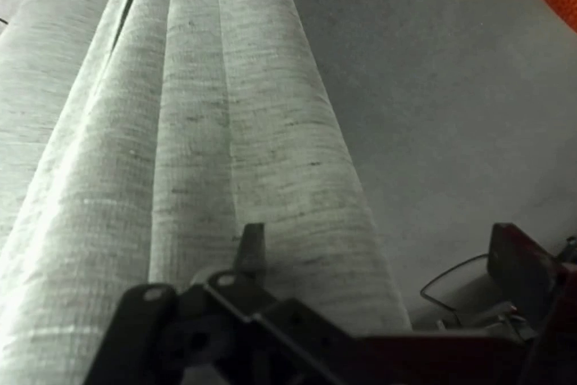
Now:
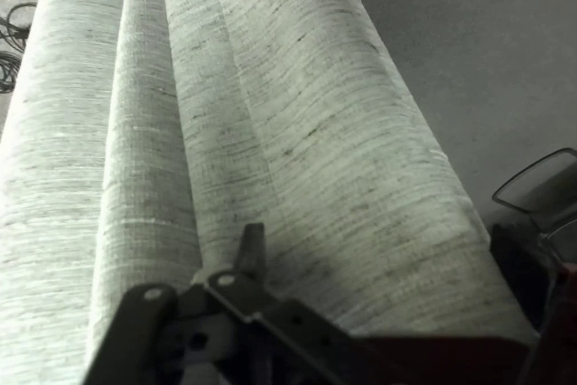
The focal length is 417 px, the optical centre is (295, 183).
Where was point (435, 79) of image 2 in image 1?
[370, 179]
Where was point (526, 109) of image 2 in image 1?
[451, 215]
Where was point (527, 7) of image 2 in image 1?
[453, 128]
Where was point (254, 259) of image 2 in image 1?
on the gripper
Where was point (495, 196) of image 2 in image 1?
[423, 292]
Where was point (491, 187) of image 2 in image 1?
[420, 282]
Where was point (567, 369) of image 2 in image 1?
on the gripper
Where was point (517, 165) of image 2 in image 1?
[443, 265]
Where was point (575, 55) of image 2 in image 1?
[494, 174]
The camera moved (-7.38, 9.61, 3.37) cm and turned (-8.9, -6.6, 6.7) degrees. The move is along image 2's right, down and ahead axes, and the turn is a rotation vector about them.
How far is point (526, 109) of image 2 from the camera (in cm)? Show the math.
Match in image 1: (451, 215)
Lens distortion: small
With the camera's turn undone = (451, 215) rotated by (8.9, 6.6, -6.7) degrees = (508, 128)
Shift in y = 128 - 109 = 19 px
Pixels from centre = 128 - 183 = -55 px
Depth = (focal length * move down - pixels from centre * move ahead) / shift = (417 * 9.61 - (-55) * 3.37) / 19 = (4007.37 - (-185.35)) / 19 = 4192.72 / 19 = 220.7 cm
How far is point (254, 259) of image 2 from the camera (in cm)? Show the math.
Match in image 1: it moves with the camera, so can't triangulate
Estimated depth ~ 12.9 cm
